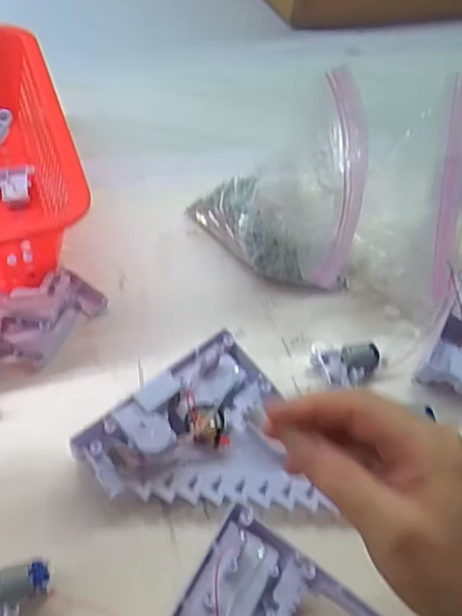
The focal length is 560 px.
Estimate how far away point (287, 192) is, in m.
0.40
